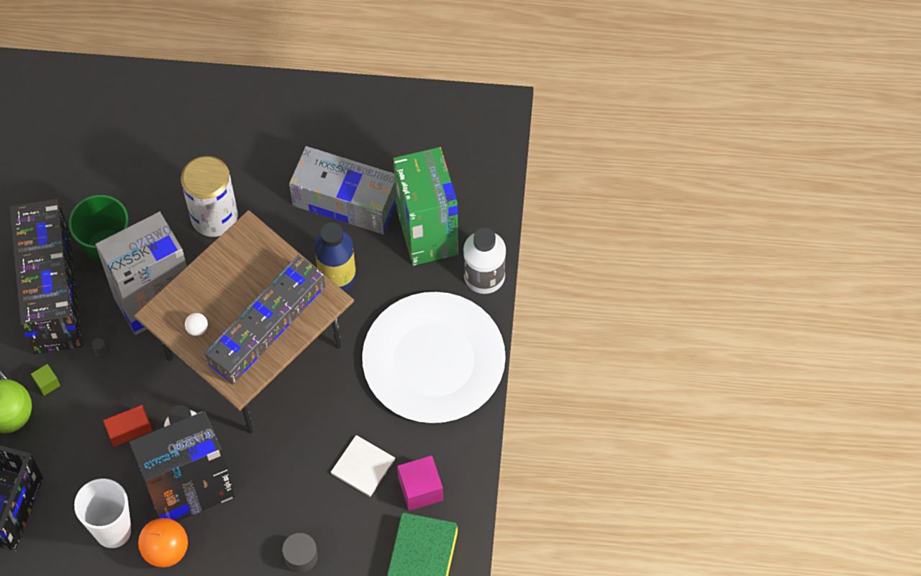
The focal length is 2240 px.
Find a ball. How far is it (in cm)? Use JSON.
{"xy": [196, 324], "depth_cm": 288.9}
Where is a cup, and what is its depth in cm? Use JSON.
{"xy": [104, 512], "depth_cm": 294.4}
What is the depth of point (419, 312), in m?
3.07
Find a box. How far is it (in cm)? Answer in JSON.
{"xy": [265, 319], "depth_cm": 287.9}
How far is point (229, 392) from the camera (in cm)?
287.8
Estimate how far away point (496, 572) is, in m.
3.64
